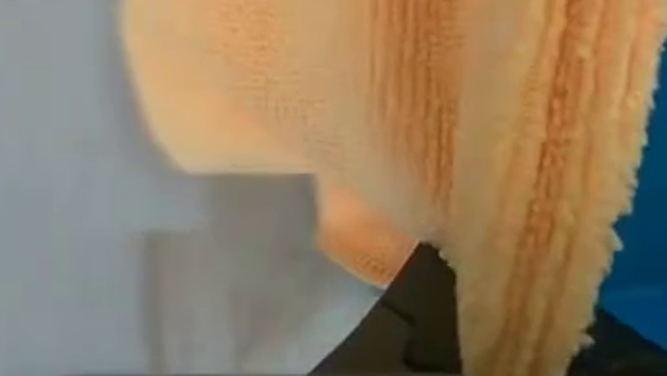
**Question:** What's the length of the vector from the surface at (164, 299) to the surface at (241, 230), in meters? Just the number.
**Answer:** 0.03

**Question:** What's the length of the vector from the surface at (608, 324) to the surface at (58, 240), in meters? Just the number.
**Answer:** 0.16

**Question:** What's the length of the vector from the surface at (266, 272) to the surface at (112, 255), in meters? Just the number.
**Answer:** 0.05

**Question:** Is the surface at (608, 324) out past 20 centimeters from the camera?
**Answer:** no

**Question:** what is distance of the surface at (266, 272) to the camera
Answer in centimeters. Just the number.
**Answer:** 20

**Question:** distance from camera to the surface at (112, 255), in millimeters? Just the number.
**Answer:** 191

